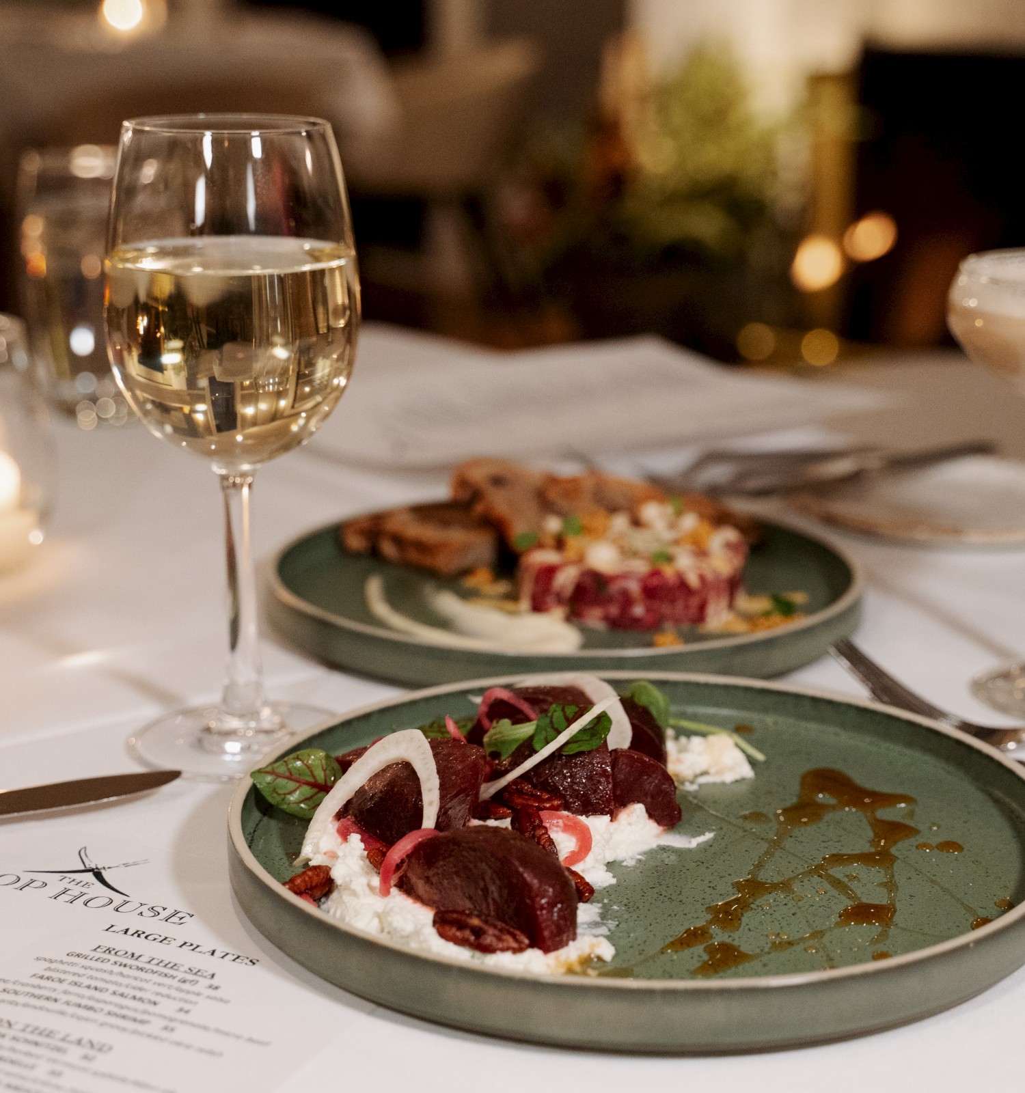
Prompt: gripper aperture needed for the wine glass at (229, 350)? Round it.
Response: 8 cm

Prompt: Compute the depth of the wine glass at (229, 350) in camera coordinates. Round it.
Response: 68 cm

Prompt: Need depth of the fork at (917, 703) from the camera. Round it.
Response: 72 cm

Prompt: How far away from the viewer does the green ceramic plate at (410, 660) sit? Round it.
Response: 74 cm

